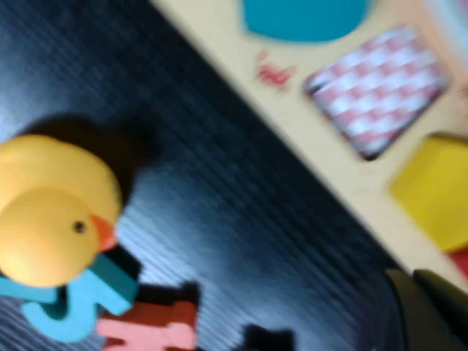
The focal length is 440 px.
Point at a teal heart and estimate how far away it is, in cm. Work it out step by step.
Location: (293, 20)
Edge pixels: (245, 20), (362, 20)
Size in pixels = 362 − 245 = 117 px
Physical size ≈ 2.9 cm
Depth = focal length × physical size / size in pixels = 440 × 2.9 / 117 = 10.9 cm
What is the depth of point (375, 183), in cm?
13.4
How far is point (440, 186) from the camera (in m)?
0.126
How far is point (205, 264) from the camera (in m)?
0.156
